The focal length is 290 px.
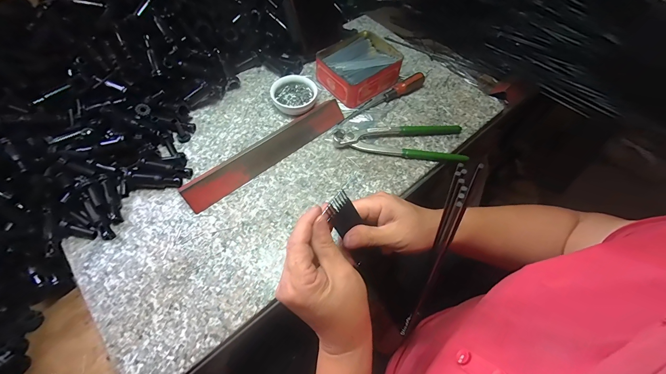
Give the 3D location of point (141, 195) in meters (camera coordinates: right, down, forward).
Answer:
(-0.255, 0.012, 0.385)

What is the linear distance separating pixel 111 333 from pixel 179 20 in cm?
44.8

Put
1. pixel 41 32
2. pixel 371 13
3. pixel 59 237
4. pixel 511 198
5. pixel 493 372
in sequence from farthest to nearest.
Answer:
pixel 511 198
pixel 371 13
pixel 41 32
pixel 59 237
pixel 493 372

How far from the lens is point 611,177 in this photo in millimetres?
1387

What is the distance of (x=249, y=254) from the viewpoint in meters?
0.349

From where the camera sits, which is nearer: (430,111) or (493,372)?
(493,372)

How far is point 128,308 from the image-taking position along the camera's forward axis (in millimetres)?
314

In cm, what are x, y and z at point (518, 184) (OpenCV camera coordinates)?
(73.5, -1.0, 114.5)

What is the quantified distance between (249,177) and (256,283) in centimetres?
14.7

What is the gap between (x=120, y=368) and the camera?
0.286 metres

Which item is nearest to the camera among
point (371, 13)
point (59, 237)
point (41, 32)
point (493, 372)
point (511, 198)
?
point (493, 372)

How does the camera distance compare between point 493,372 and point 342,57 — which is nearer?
point 493,372

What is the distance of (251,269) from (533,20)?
0.638 m

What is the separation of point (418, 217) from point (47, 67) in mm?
577

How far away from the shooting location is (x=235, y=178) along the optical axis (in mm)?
393

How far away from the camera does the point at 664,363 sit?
0.145 m

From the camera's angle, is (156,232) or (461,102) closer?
(156,232)

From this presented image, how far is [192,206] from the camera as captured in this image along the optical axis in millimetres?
370

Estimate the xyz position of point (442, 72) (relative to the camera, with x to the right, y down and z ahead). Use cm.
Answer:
(20.4, -21.3, 53.7)

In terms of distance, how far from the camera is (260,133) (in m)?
0.445

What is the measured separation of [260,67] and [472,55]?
413 millimetres

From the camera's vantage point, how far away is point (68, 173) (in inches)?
13.95

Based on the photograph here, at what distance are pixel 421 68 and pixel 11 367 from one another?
682 millimetres
